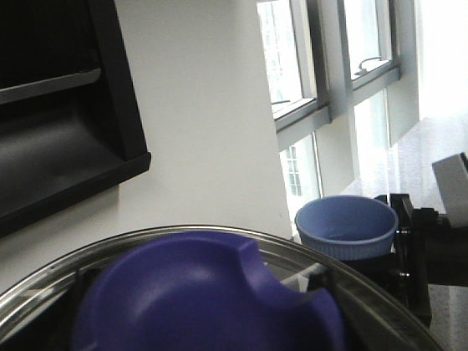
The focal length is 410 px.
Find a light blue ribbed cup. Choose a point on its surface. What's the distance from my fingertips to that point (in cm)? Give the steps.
Where the fingertips would meet: pixel (207, 301), depth ≈ 11.6 cm
Light blue ribbed cup: pixel (348, 227), depth ≈ 41.2 cm
Ahead = object depth - fingertip depth = 41.2 - 11.6 = 29.6 cm
Right of the fingertips ≈ 13.9 cm
Down from the fingertips ≈ 1.1 cm
Distance = √(ahead² + right² + down²) = √(29.6² + 13.9² + 1.1²) = 32.7 cm
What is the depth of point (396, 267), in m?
0.346
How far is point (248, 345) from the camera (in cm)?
9.1
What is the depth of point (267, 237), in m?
0.186
